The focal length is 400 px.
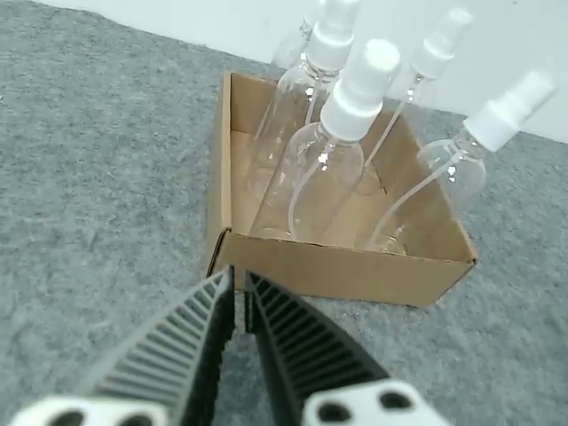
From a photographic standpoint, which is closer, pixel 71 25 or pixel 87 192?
pixel 87 192

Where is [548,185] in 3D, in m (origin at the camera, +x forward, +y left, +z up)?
(0.440, -0.289, 0.035)

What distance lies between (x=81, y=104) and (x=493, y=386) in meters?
0.397

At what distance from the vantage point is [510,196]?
41.0cm

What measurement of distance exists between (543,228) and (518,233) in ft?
0.120

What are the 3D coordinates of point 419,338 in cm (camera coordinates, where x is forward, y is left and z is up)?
(27.0, -9.0, -8.2)

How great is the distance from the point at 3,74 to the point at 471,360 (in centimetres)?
45.6

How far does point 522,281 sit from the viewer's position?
1.088 feet

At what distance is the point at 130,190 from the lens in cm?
30.6

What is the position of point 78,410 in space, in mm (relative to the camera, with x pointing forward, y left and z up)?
(70, 36, -34)

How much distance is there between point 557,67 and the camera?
529 mm

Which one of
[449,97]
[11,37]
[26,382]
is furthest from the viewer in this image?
[449,97]

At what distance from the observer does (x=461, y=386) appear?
10.01 inches

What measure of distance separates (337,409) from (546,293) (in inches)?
12.96

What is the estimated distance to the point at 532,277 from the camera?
338 mm

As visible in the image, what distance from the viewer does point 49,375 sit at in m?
0.199

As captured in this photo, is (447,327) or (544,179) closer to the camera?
(447,327)

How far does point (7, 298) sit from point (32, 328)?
0.027 metres

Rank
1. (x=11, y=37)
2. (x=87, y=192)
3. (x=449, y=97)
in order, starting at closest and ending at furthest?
(x=87, y=192), (x=11, y=37), (x=449, y=97)

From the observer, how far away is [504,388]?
261mm

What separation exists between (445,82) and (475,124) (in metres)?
0.375

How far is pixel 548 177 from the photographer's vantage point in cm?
44.9

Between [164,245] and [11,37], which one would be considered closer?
[164,245]
